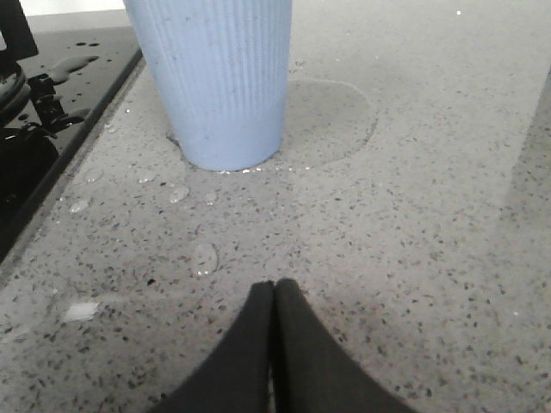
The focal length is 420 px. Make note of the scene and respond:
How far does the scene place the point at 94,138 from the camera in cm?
25.7

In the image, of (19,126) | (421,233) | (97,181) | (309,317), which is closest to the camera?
(309,317)

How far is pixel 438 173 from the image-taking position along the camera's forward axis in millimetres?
208

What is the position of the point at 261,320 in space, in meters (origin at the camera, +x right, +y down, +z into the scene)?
(-0.004, 0.025, 0.087)

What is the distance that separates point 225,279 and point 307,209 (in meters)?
0.052

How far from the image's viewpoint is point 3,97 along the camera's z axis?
285 mm

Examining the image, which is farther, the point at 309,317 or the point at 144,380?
the point at 144,380

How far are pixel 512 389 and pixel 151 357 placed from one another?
11.0cm

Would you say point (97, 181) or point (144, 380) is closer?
point (144, 380)

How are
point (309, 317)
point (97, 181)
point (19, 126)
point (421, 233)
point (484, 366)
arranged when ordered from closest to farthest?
point (309, 317) → point (484, 366) → point (421, 233) → point (97, 181) → point (19, 126)

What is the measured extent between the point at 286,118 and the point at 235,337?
0.198m

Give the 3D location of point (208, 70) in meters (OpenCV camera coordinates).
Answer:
(-0.030, -0.054, 0.178)

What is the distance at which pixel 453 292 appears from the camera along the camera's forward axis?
0.496 ft

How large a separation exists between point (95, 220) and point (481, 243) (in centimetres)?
16.7

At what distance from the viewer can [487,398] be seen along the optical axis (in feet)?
0.397

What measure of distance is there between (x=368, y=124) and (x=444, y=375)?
0.515 ft

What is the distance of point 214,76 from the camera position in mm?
180

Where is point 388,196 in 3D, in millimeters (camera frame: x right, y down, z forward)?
(51, 0, 196)

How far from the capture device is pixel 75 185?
219 millimetres

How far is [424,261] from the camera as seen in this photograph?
16.3 centimetres

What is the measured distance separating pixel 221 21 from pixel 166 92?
0.156ft

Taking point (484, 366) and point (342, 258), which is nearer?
point (484, 366)

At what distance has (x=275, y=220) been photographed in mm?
187
